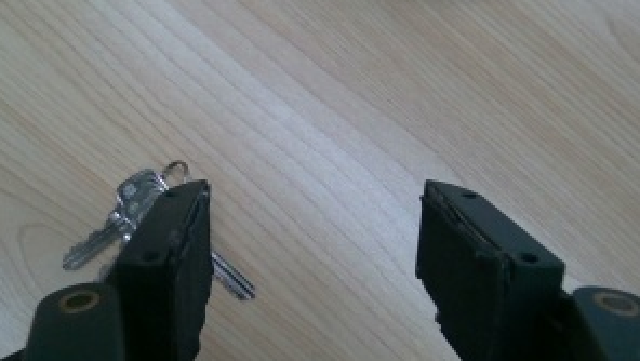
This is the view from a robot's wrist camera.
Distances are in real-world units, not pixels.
What distance is there between the spot at (282, 89) and the spot at (55, 68)? Use a full sentence.
Measured in 3D, the distance from the spot at (282, 89) to the spot at (55, 68) is 9.9 centimeters.
Find the difference in distance from the camera, the spot at (282, 89) versus the spot at (457, 325). Use a full sentence.
The spot at (282, 89) sits deeper in the scene than the spot at (457, 325), by 11.3 centimeters.
dist the spot at (457, 290) to the keys seen at (130, 195)? Use a full sentence.
Going straight from the spot at (457, 290) to the keys seen at (130, 195) covers 14.1 centimeters.
From this vantage point, how far off is the keys seen at (130, 195)? Use a full sentence.
The keys seen at (130, 195) are at a depth of 18.5 centimeters.
Say the depth of the spot at (191, 65). Use a full sentence.
The scene depth at the spot at (191, 65) is 19.8 centimeters.
How far does the spot at (7, 150) lie from the point of view of this shot? Use a full sentence.
Measured from the camera, the spot at (7, 150) is 18.4 centimeters away.
the spot at (457, 290) or the spot at (55, 68) nearer to camera
Use a full sentence.
Weighing the spot at (457, 290) against the spot at (55, 68) for camera distance, the nearer is the spot at (457, 290).
